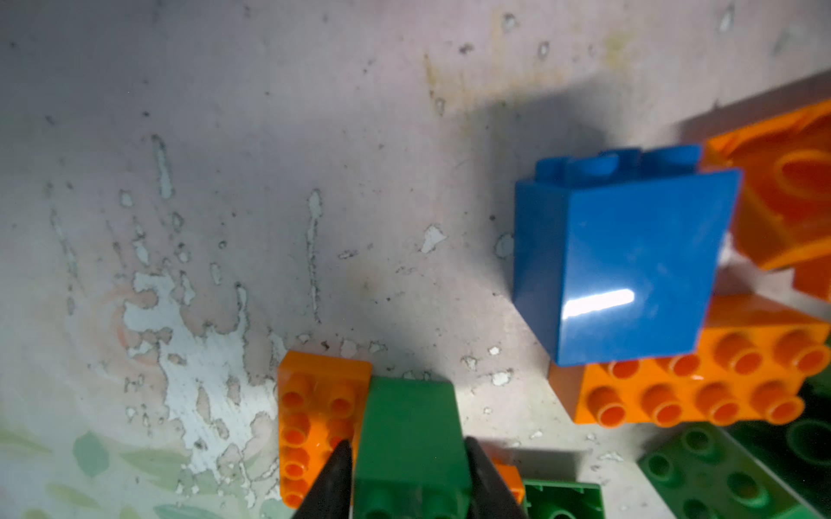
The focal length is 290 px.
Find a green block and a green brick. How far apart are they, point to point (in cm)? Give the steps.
Green block: at (411, 467), depth ≈ 7.5 cm
Green brick: at (555, 500), depth ≈ 11.7 cm
Difference in the image plane ≈ 7.0 cm
Depth difference = 11.7 − 7.5 = 4.2 cm
Total distance = √(difference in the image plane² + depth difference²) = √(7.0² + 4.2²) = 8.2 cm
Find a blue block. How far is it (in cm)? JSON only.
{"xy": [624, 219], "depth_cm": 6.1}
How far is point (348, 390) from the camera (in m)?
0.099
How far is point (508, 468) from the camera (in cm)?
12.0
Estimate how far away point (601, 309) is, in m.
0.069
